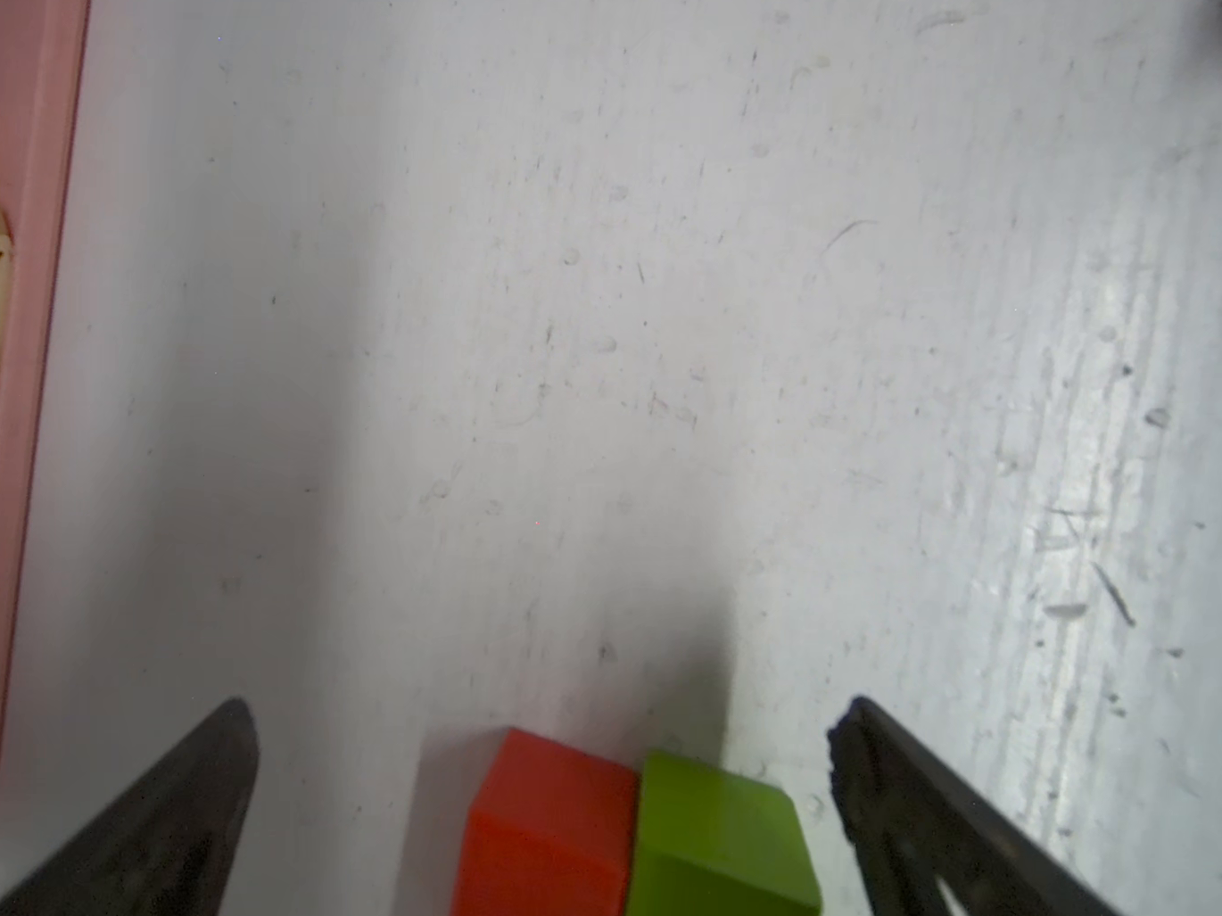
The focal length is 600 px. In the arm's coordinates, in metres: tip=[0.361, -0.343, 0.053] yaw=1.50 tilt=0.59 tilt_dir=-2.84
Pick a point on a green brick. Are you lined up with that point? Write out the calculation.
Green brick: pixel (722, 871)
Where the gripper would land: (585, 640)
Gap right in the image ≈ 0.027 m
Gap up in the image ≈ -0.026 m
Image right, in the arm's axes = (cos(yaw), sin(yaw)) = (cos(1.50), sin(1.50)) = (0.071, 0.997)
Image up, in the arm's axes = (-sin(yaw), cos(yaw)) = (-0.997, 0.071)
Move = gap right · image right + gap up · image up = 0.027 · (0.071, 0.997) + (-0.026) · (-0.997, 0.071) = (0.028, 0.025) m
Target = tip + move = (0.361, -0.343) + (0.028, 0.025) = (0.389, -0.318) m
Length of the move = √(0.028² + 0.025²) = 0.038 m
Lined up (within 0.02 m)? 0.038 ≥ 0.02, so no
